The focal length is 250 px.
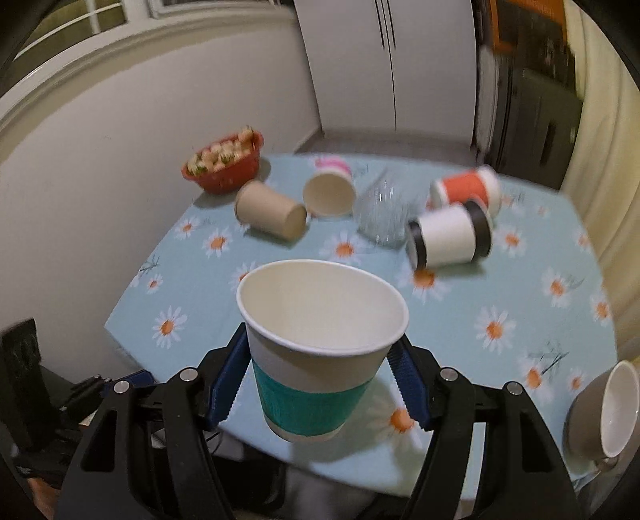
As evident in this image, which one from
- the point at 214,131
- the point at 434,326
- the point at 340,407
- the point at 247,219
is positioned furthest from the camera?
the point at 214,131

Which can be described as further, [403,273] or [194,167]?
[194,167]

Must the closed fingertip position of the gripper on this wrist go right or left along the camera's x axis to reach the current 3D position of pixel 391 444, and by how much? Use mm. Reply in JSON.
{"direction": "right", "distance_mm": 64}

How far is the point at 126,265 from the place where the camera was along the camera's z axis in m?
0.56

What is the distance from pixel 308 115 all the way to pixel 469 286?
151.7 centimetres

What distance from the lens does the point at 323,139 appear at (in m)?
1.54

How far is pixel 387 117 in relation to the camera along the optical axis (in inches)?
51.32

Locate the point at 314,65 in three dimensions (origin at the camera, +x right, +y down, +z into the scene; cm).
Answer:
(-1.7, -124.0, 115.0)

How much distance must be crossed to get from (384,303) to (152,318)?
13.40 inches

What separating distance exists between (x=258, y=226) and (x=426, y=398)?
0.31 m

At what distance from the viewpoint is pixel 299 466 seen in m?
0.17

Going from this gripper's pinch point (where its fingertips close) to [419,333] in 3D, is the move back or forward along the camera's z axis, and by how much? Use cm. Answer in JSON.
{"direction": "forward", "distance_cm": 9.7}

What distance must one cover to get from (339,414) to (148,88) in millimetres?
869

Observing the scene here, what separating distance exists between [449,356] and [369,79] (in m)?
1.52

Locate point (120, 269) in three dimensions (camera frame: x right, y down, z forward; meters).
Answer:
(-0.570, 0.012, 0.544)

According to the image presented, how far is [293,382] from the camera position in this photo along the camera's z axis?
84 mm

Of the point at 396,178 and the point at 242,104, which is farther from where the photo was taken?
the point at 242,104

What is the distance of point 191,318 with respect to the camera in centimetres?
29.0

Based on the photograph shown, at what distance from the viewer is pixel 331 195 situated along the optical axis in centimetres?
33.0

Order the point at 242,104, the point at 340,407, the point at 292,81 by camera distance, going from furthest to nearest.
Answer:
the point at 292,81, the point at 242,104, the point at 340,407

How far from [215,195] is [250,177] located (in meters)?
0.09

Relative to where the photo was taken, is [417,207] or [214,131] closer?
[417,207]

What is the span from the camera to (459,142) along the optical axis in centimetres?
123.3

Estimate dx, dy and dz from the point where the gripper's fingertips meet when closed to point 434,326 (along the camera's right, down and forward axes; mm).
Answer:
(120, 26, 98)

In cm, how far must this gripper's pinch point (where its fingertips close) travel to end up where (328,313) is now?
1.3

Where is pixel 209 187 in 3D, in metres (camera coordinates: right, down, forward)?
(-0.212, -0.156, 0.436)

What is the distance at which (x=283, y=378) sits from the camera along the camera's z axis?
86 millimetres
